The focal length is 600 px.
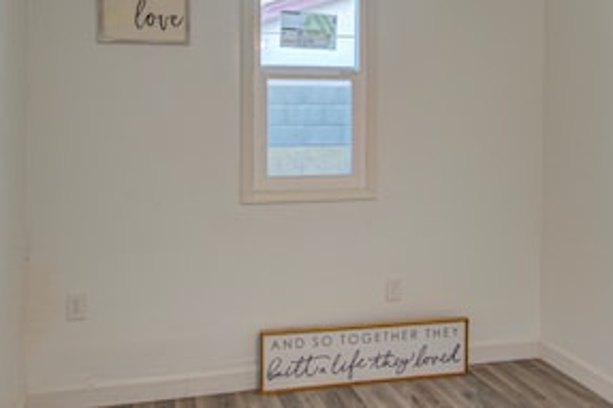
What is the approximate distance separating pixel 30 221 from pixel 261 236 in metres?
1.08

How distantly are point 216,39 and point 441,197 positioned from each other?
1.47 metres

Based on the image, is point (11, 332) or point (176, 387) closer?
point (11, 332)

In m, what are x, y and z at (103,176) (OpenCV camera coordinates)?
(-0.96, -0.15, 2.84)

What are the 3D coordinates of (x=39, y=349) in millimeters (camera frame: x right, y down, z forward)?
(-1239, 651, 2890)

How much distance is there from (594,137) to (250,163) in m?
1.73

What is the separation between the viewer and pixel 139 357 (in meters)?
3.01

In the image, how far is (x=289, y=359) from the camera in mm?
3148

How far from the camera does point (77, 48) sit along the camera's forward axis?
2.72 meters

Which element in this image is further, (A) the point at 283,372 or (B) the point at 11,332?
(A) the point at 283,372

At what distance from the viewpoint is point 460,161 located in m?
3.31

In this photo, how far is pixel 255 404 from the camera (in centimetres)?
302

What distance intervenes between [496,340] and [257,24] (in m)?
2.19

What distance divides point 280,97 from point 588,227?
1.71 m

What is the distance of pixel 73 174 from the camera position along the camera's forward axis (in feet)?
9.20

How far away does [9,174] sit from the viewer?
7.63 feet

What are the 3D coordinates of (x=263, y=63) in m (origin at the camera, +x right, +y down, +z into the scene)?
(-0.22, -0.73, 3.00)

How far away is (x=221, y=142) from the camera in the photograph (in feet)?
9.72

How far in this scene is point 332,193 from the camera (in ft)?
10.3

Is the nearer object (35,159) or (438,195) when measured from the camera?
(35,159)

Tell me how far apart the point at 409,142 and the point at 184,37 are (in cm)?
130
